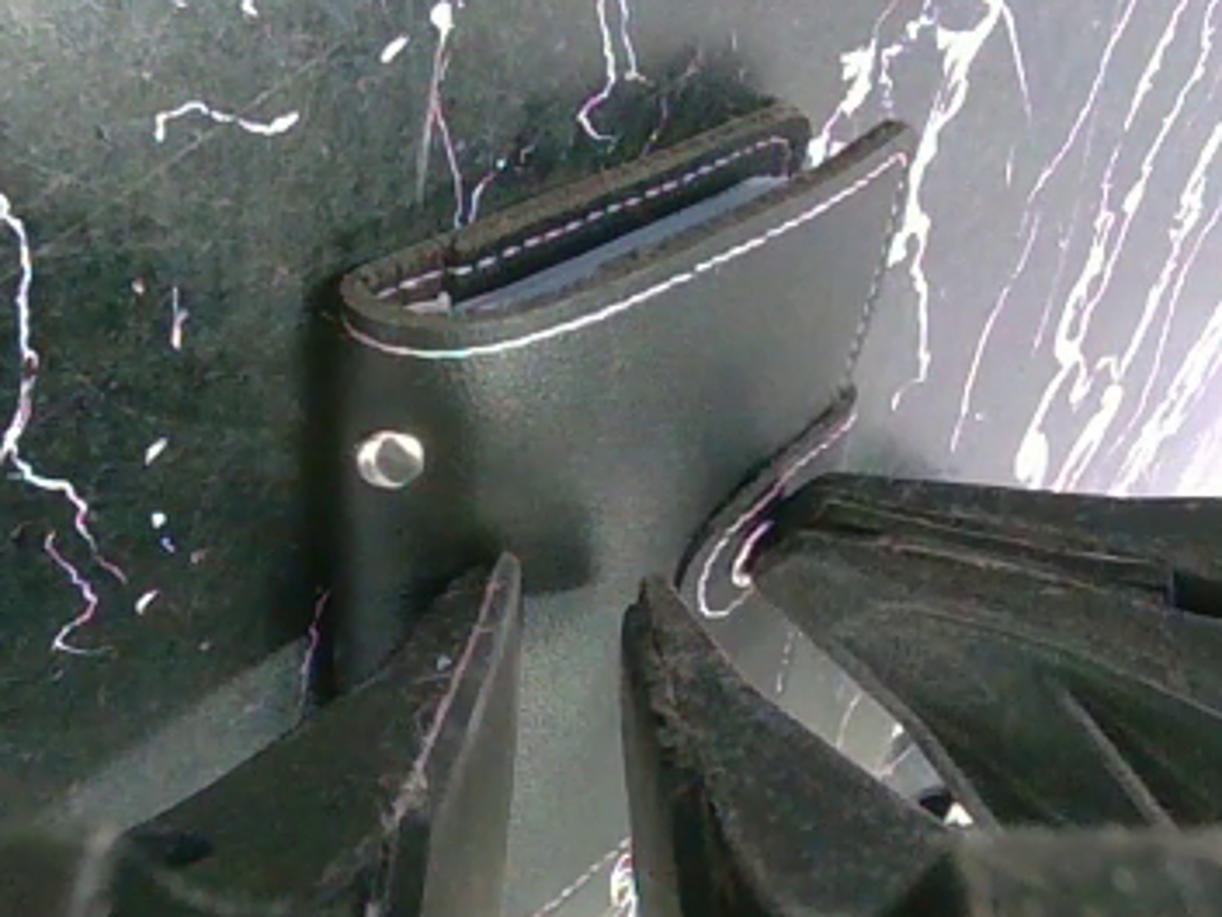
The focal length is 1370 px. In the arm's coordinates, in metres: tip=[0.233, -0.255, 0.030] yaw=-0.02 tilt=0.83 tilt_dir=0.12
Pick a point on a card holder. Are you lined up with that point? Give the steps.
Card holder: at (605, 362)
Going straight down, the gripper lands at: (550, 586)
Gap right in the image ≈ 0.007 m
Gap up in the image ≈ 0.028 m
Image right, in the arm's axes = (cos(yaw), sin(yaw)) = (cos(-0.02), sin(-0.02)) = (1.000, -0.020)
Image up, in the arm's axes = (-sin(yaw), cos(yaw)) = (0.020, 1.000)
Move = gap right × image right + gap up × image up = 0.007 × (1.000, -0.020) + 0.028 × (0.020, 1.000) = (0.008, 0.028) m
Target = tip + move = (0.233, -0.255) + (0.008, 0.028) = (0.241, -0.227) m
Distance to move = √(0.008² + 0.028²) = 0.029 m
Lined up (within 0.02 m)? 0.029 ≥ 0.02, so no
